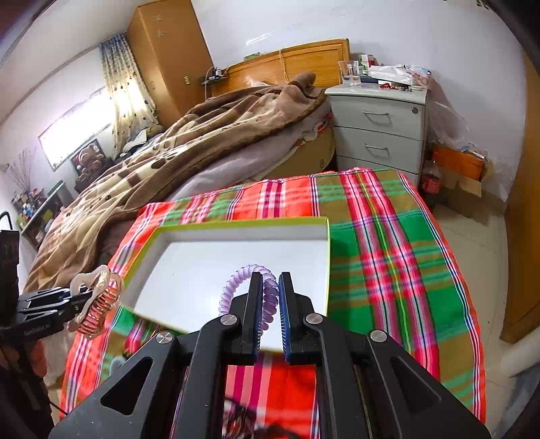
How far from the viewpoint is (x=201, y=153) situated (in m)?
0.614

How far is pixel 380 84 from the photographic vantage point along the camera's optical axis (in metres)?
0.634

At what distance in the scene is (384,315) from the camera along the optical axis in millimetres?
166

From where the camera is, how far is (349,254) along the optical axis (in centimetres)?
23.1

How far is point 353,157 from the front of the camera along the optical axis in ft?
2.675

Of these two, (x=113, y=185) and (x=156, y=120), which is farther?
(x=156, y=120)

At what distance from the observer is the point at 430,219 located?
224 millimetres

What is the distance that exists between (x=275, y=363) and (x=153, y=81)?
2516 millimetres

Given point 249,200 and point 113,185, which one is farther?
point 113,185

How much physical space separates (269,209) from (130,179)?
817mm

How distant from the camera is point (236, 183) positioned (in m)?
0.650

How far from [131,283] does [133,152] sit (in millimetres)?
2212

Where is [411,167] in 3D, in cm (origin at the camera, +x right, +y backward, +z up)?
(55.6, -64.9, 23.0)

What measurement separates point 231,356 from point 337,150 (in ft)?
3.085

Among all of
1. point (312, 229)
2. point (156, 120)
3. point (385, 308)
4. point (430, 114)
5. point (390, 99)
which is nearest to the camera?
point (385, 308)

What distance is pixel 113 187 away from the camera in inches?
31.20

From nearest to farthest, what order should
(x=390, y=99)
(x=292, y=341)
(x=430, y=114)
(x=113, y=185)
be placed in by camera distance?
1. (x=292, y=341)
2. (x=390, y=99)
3. (x=430, y=114)
4. (x=113, y=185)

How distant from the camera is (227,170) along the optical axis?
0.599 meters

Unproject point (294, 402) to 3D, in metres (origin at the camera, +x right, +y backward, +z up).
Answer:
(0.022, -0.131, -0.153)

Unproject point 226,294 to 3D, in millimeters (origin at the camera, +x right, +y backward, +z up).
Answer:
(-28, -133, -45)

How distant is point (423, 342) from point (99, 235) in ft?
2.320

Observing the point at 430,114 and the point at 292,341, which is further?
the point at 430,114

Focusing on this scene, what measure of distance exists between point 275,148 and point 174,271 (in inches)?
21.06
